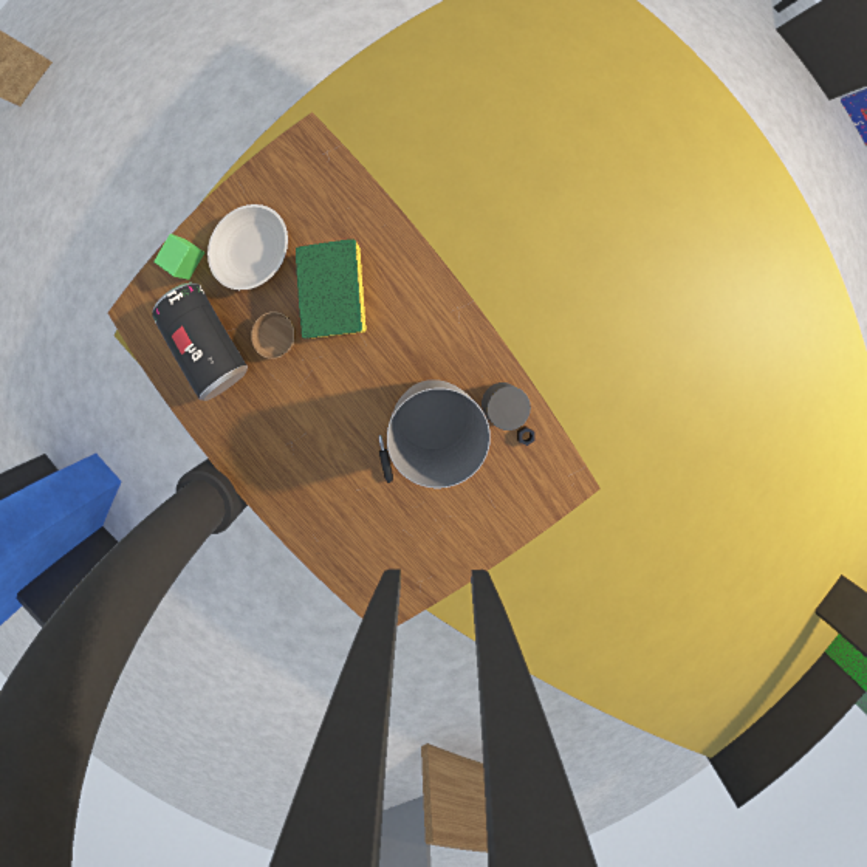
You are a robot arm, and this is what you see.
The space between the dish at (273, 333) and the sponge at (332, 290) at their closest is 1.4cm.
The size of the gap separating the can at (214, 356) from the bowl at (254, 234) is 2.0cm.
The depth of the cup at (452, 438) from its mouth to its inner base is 10.4cm.
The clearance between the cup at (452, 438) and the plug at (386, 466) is 2.2cm.
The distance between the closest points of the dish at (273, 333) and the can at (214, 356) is 1.8cm.
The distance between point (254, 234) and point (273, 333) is 12.1cm.
